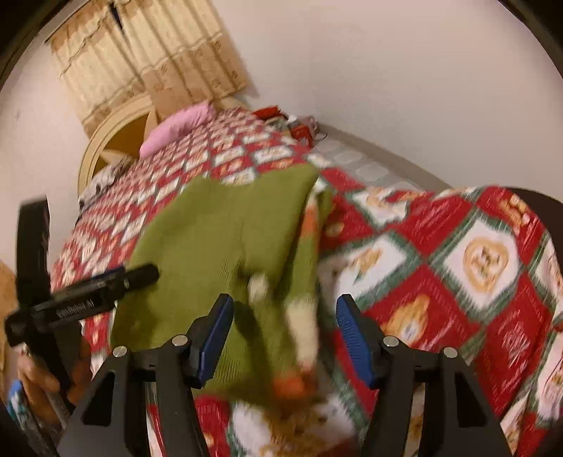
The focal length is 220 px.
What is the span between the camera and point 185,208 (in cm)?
22.8

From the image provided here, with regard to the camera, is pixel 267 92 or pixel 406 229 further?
pixel 267 92

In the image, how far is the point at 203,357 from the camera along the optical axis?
6.7 centimetres

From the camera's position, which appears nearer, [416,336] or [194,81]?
[416,336]

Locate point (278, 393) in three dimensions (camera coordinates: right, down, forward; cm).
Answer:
(-0.4, 8.7, 9.8)

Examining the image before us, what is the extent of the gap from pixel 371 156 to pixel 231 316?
1459mm

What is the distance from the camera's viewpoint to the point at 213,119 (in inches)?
45.86

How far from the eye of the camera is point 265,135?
0.536 metres

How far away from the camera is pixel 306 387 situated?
0.102m

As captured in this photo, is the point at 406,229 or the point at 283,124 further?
the point at 283,124

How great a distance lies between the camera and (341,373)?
0.108 m

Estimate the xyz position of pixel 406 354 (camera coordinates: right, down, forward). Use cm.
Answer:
(4.5, 4.3, 6.2)

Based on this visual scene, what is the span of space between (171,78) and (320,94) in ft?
4.044

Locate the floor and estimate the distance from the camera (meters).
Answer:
(371,170), 1.236 meters

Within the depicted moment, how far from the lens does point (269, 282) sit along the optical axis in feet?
0.449

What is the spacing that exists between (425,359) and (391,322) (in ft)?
0.192

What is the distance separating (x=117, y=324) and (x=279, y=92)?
2129 millimetres

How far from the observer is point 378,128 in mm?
1060
